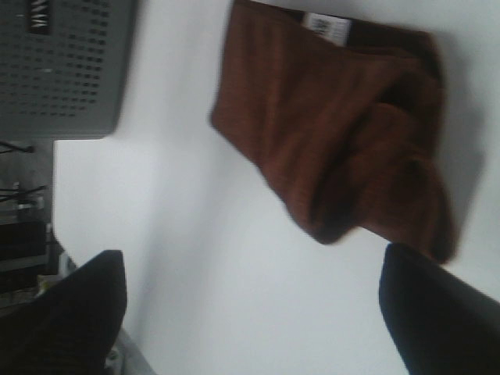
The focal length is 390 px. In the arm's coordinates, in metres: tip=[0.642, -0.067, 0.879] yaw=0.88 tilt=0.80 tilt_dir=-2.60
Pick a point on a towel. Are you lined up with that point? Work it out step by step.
Towel: pixel (336, 141)
Going straight down, the gripper lands at: (379, 224)
Error right in the picture ≈ -0.019 m
Error up in the picture ≈ 0.039 m
Picture right, in the arm's axes = (cos(yaw), sin(yaw)) = (cos(0.88), sin(0.88)) = (0.637, 0.771)
Picture up, in the arm's axes = (-sin(yaw), cos(yaw)) = (-0.771, 0.637)
Move = error right × picture right + error up × picture up = -0.019 × (0.637, 0.771) + 0.039 × (-0.771, 0.637) = (-0.042, 0.010) m
Goal = tip + move = (0.642, -0.067) + (-0.042, 0.010) = (0.600, -0.057) m
Distance to move = √((-0.042)² + 0.010²) = 0.043 m
Lined up (within 0.02 m)? 0.043 ≥ 0.02, so no
